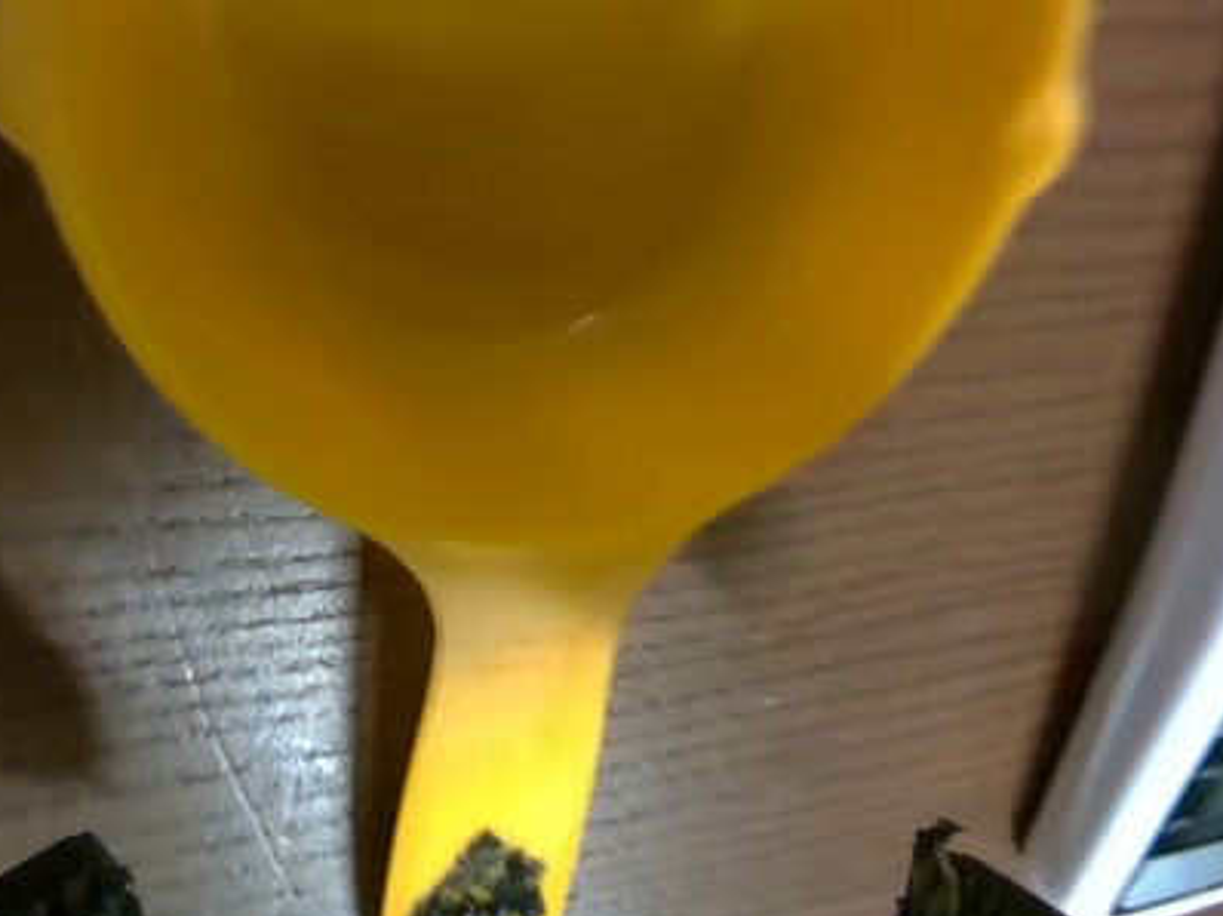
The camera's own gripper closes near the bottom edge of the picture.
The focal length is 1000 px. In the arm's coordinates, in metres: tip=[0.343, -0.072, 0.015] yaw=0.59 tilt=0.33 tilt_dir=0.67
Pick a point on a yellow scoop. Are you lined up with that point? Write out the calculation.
Yellow scoop: at (520, 281)
Where the gripper would land: (492, 850)
Error right in the picture ≈ 0.006 m
Error up in the picture ≈ 0.055 m
Picture right, in the arm's axes = (cos(yaw), sin(yaw)) = (cos(0.59), sin(0.59)) = (0.831, 0.556)
Picture up, in the arm's axes = (-sin(yaw), cos(yaw)) = (-0.556, 0.831)
Move = error right × picture right + error up × picture up = 0.006 × (0.831, 0.556) + 0.055 × (-0.556, 0.831) = (-0.026, 0.049) m
Target = tip + move = (0.343, -0.072) + (-0.026, 0.049) = (0.317, -0.023) m
Distance to move = √((-0.026)² + 0.049²) = 0.055 m
Lined up (within 0.02 m)? 0.055 ≥ 0.02, so no
